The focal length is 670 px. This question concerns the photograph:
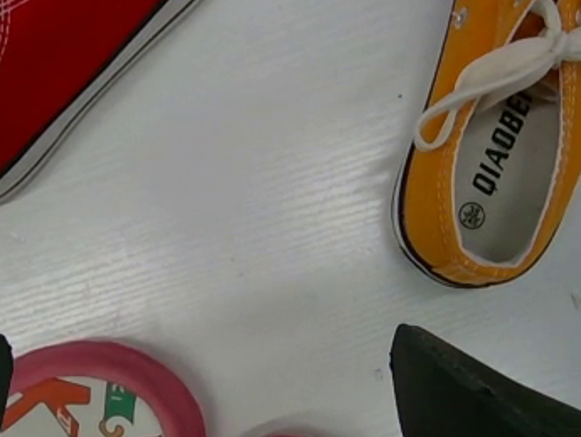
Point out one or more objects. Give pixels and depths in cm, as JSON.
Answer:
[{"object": "red sneaker", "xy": [68, 10], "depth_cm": 25.9}]

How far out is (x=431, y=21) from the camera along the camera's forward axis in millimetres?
312

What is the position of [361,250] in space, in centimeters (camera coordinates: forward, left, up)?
(30.3, -3.1, -1.5)

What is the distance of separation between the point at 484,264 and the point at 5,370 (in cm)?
15.7

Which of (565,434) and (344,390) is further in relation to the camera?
(344,390)

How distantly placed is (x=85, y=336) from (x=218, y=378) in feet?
0.21

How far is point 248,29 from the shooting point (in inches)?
12.25

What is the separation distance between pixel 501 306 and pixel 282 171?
0.11m

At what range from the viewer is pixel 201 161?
306 millimetres

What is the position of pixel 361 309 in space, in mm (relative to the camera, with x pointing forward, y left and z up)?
(301, -31, -41)

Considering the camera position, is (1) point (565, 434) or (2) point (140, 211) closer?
(1) point (565, 434)

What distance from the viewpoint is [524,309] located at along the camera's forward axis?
301mm

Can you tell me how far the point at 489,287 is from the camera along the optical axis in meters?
0.30

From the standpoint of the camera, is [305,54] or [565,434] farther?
[305,54]

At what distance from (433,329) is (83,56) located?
0.19 metres

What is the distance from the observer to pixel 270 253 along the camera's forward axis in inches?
11.93

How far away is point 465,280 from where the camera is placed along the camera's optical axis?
0.26 metres

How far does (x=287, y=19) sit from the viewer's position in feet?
1.02
